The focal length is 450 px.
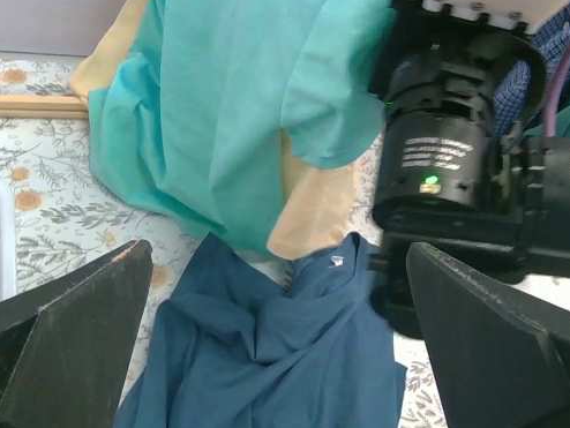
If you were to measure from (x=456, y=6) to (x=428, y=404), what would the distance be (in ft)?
1.753

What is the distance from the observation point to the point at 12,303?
91 millimetres

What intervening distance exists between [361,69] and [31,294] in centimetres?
26.6

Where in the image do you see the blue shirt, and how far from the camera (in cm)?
(270, 389), 47.8 cm

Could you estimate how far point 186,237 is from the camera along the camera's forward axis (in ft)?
1.950

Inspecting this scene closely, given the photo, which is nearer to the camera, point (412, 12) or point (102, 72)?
point (412, 12)

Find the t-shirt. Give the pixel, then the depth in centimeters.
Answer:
(259, 67), 38.5 centimeters

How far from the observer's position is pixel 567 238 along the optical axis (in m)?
0.199

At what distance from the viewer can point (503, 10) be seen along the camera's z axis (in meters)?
0.223

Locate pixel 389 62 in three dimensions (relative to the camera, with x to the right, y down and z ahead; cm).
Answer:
(6.4, -9.2, 27.3)

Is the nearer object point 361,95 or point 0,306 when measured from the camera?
point 0,306

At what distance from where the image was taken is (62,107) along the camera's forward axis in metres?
0.597

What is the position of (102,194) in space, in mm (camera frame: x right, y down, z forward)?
(-235, -25, 578)

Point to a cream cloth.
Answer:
[309, 210]

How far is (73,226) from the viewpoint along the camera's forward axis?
544 mm

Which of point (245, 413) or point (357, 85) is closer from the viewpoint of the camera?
point (357, 85)

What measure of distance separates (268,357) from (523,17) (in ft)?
1.315

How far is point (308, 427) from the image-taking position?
0.480 meters

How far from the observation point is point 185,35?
1.584ft

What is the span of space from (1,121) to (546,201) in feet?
2.043
